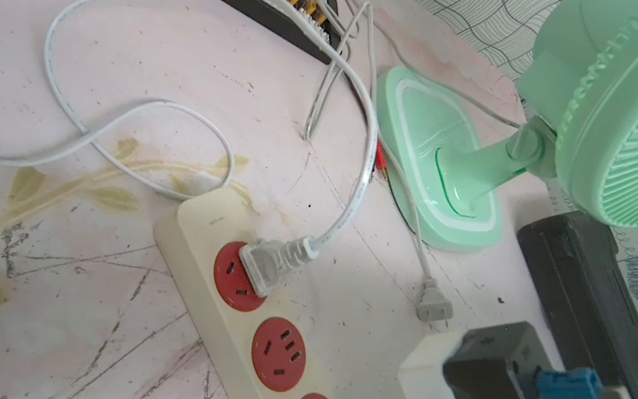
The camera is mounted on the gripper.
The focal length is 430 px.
[INFO] camera-to-surface at (51,285) distance: 19.3cm.
[INFO] estimated depth of the white plug at (268,266): 23.3cm.
[INFO] camera range to the surface at (499,363): 15.9cm.
[INFO] the surface at (133,335) range from camera: 21.2cm.
[INFO] the surface at (540,396) depth (from camera): 17.3cm.
[INFO] direct distance the surface at (51,285)–the white plug at (268,266): 10.7cm.
